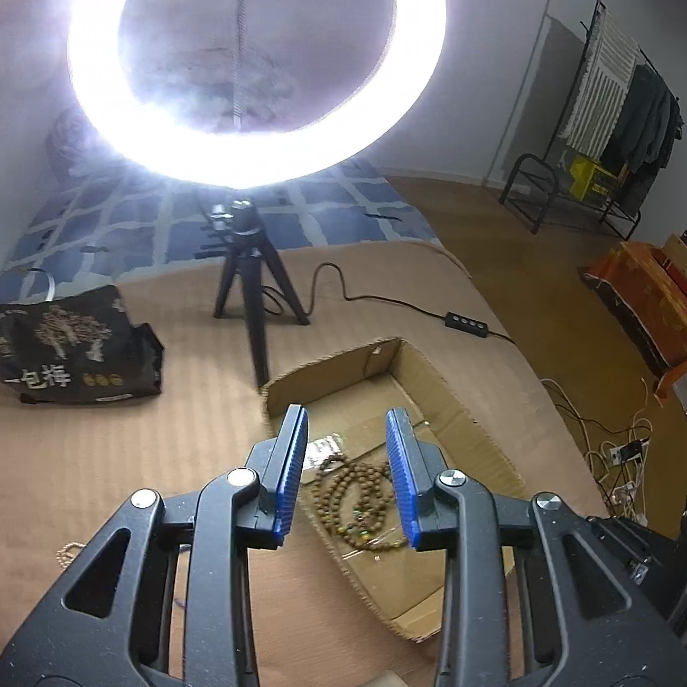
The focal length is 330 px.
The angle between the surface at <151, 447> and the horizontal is 0°.
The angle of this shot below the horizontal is 50°.
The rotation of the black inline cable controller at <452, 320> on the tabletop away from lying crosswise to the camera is 14°.
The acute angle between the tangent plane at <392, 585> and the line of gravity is 88°.
